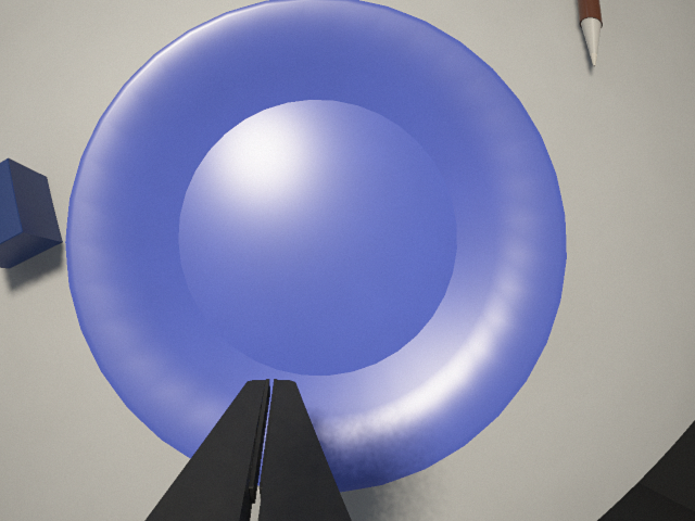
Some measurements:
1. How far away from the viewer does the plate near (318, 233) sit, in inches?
It's 7.1 inches away.
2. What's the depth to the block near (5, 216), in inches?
About 5.5 inches from the camera.
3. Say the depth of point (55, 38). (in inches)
7.1 inches.
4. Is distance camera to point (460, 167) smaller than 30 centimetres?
Yes.
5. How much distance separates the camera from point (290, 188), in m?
The camera is 0.180 metres from point (290, 188).
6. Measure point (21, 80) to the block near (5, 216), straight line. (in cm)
Around 9.1 centimetres.
